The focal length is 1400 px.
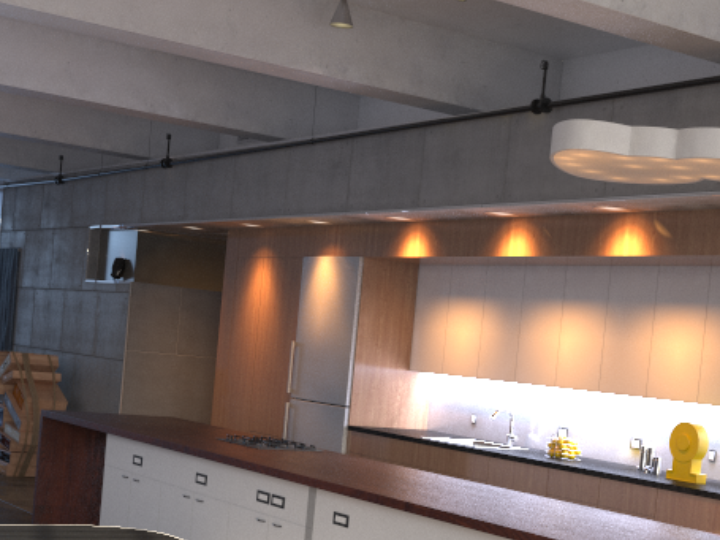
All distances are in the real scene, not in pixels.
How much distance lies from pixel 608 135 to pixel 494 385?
522 cm

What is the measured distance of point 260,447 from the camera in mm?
9332

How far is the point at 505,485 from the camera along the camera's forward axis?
971 centimetres

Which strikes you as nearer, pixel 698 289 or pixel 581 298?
pixel 698 289

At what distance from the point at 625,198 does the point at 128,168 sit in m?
7.41

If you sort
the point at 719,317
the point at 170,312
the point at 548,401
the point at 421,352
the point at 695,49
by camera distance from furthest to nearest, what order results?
the point at 170,312 > the point at 421,352 > the point at 548,401 > the point at 719,317 > the point at 695,49

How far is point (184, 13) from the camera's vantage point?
903 centimetres

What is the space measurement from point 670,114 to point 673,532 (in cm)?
267

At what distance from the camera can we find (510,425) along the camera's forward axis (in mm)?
10793

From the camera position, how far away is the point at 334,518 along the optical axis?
298 inches

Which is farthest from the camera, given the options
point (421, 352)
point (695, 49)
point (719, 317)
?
point (421, 352)

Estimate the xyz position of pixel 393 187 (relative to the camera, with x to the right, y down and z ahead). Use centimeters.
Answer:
(25, -60, 1047)

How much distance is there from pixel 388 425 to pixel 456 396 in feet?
2.07

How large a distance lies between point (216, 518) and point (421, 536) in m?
2.28

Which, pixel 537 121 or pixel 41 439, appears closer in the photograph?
pixel 537 121

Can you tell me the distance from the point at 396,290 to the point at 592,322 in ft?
7.57

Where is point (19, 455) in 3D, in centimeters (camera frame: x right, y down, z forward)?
(-358, 196, 1492)

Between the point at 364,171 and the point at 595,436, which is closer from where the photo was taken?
the point at 595,436

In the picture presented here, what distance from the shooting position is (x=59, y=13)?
28.2 feet

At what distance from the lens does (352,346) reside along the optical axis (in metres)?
11.6

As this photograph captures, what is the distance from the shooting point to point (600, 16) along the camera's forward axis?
23.6 feet

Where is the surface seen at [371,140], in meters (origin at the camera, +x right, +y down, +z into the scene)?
(0.09, -0.97, 10.81)

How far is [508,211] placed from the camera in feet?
31.6
